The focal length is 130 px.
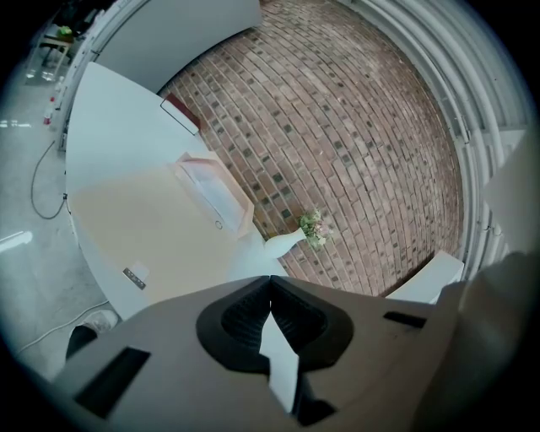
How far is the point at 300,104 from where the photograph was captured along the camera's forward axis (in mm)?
591

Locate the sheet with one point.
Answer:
(143,227)

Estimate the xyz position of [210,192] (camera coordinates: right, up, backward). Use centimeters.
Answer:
(-23.2, 8.5, -47.2)

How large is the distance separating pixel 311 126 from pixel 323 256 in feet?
2.630

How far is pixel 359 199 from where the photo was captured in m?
0.678

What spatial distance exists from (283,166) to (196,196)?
0.479 metres

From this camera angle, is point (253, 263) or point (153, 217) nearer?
point (153, 217)

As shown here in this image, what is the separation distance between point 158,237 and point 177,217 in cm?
8.2

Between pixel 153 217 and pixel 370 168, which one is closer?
pixel 153 217

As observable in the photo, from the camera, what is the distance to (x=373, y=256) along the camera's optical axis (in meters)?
0.748

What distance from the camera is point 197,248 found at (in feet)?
0.955

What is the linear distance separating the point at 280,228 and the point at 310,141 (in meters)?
0.532

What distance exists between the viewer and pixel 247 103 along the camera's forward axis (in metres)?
0.613

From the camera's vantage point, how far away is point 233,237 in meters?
0.462

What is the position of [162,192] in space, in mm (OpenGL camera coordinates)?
(-274, 56, -268)

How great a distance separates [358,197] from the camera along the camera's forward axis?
0.676m

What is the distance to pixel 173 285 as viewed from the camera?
189 mm

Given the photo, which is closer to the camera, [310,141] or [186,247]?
[186,247]
